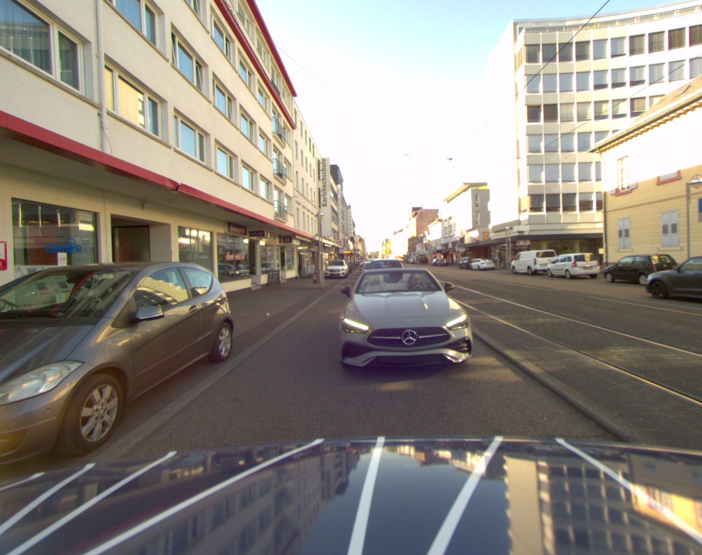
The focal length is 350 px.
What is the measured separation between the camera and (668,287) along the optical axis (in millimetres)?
10244

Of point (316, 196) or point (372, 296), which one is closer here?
point (372, 296)

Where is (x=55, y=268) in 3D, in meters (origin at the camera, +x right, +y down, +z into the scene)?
(-6.05, -0.20, 7.78)

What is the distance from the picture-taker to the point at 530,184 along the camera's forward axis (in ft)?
115

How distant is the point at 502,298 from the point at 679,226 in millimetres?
13418

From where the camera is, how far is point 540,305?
10.4 m

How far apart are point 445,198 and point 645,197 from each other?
189ft

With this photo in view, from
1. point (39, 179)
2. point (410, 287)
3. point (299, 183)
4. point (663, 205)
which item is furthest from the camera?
point (299, 183)

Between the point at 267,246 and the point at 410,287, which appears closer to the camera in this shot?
the point at 410,287

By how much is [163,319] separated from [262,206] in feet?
57.9

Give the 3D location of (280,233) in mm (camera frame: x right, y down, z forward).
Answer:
(-4268, -2796, 22099)

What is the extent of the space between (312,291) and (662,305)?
48.6ft

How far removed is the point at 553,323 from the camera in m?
7.67

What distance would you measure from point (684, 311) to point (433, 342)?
957 centimetres

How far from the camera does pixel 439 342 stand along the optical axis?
4306 millimetres

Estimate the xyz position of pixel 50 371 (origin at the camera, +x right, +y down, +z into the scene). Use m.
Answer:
(-2.32, 0.72, 2.98)

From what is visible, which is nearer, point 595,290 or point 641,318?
point 641,318

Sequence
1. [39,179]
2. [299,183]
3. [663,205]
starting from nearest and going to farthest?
1. [39,179]
2. [663,205]
3. [299,183]

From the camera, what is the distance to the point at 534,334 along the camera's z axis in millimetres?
6736

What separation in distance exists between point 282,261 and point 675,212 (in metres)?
24.8

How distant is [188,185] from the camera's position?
1276cm

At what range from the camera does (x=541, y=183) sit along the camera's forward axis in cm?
3509

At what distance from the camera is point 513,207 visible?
38.8 m
